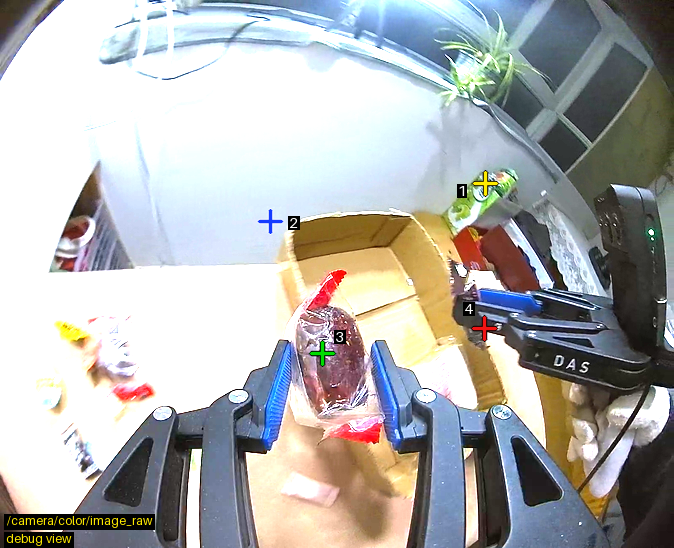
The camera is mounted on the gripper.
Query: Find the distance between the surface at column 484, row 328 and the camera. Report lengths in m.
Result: approximately 0.148m
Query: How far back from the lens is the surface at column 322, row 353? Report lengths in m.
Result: approximately 0.109m
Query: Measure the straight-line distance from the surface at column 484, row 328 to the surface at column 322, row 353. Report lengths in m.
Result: approximately 0.112m
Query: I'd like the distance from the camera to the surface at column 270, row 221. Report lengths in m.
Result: approximately 0.766m
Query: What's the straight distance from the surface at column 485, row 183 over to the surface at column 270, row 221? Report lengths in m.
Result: approximately 0.714m
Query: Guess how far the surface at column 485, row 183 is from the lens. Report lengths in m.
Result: approximately 0.709m
